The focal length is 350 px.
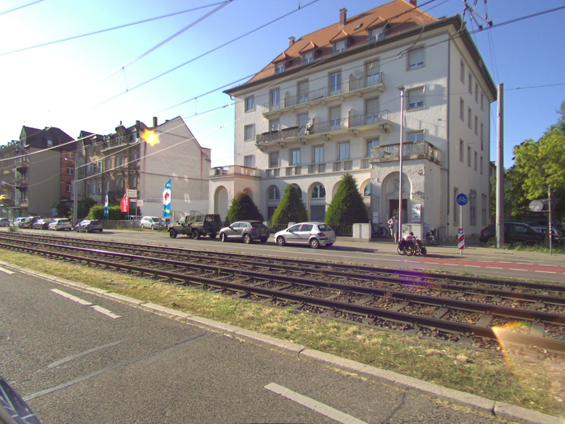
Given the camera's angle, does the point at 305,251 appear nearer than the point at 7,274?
No

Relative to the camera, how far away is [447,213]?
87.8 ft

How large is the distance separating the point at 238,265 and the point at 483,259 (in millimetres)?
11037

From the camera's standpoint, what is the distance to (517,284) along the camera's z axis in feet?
26.5

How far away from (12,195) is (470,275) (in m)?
90.0

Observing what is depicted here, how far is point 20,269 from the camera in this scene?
9.38 m

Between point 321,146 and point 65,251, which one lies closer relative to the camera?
point 65,251

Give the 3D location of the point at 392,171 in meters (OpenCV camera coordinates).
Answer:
(7.77, -2.75, 25.07)

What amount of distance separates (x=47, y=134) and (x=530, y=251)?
278ft

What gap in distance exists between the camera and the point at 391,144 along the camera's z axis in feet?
82.3

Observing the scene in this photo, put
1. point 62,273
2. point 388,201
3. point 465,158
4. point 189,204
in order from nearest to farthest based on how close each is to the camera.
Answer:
1. point 62,273
2. point 388,201
3. point 465,158
4. point 189,204

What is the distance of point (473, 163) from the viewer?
34.8 metres

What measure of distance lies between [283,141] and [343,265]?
82.4ft

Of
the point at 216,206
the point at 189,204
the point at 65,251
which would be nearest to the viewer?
the point at 65,251

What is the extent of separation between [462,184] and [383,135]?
8229mm

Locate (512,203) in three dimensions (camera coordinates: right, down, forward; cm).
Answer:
(2990, -107, 4616)

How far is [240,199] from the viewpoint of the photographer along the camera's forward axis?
109 ft

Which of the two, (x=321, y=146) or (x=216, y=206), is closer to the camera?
(x=321, y=146)

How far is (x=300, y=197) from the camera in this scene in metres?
30.1

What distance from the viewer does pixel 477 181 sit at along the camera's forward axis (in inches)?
1438

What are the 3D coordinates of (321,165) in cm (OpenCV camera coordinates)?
(369, -427, 3362)

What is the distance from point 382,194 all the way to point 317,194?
9.18 meters

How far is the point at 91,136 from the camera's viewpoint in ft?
224
